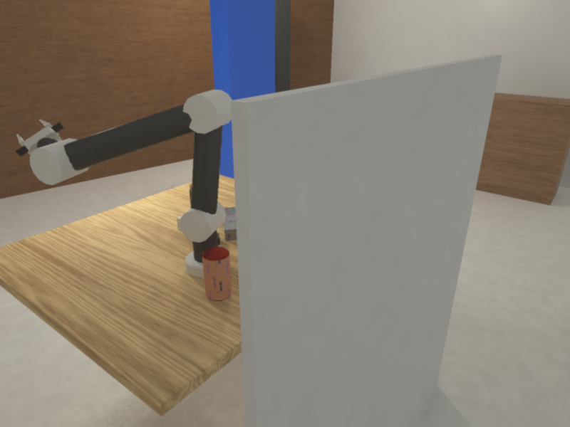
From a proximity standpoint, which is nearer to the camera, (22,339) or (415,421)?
(415,421)

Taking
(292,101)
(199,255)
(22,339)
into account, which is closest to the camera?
(292,101)

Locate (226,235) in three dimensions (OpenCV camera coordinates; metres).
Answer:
(-0.183, 0.068, 1.344)

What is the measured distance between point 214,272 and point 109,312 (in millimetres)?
264

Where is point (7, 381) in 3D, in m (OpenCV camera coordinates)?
(-1.042, 0.630, 1.604)

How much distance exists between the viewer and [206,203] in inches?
42.78

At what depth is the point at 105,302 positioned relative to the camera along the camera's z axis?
1.048 metres

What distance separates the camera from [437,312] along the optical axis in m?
1.283

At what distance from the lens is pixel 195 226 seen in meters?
1.099

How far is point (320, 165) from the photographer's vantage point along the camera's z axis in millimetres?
534

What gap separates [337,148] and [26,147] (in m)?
0.914

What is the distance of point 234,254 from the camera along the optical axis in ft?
4.176

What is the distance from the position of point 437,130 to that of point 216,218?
0.581 metres

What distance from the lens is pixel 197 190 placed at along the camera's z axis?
107.2cm

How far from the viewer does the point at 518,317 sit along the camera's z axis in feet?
6.483

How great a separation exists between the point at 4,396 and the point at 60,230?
0.671 m

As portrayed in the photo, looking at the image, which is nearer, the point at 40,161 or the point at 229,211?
the point at 40,161

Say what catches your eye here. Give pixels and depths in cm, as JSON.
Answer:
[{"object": "can", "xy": [216, 273], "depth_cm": 102.0}]
